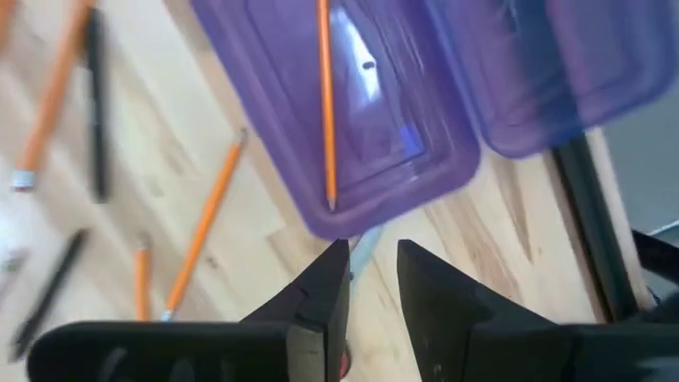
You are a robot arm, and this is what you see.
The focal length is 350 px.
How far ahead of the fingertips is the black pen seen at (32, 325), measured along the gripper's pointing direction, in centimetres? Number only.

14.1

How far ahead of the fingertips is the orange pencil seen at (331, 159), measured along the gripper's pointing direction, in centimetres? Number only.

16.7

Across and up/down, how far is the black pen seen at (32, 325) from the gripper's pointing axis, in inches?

left by 10.9 and down by 6.1

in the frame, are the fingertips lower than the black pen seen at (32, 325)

no

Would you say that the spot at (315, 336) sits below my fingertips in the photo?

yes

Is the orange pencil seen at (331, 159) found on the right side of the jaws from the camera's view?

no

